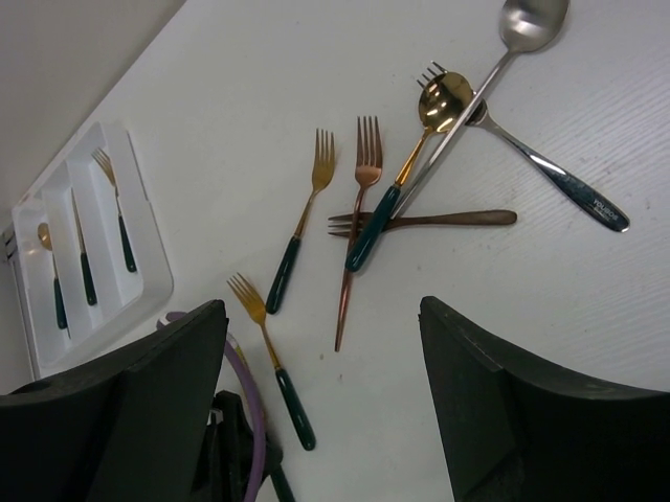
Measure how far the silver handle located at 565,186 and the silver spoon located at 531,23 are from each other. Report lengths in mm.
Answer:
123 millimetres.
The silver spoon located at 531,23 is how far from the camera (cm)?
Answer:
30.1 centimetres.
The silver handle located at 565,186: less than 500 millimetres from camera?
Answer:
Yep.
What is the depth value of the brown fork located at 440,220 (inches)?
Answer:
13.4 inches.
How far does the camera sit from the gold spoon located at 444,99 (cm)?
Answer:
32.3 centimetres.
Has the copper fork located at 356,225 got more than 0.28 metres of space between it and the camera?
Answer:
Yep.
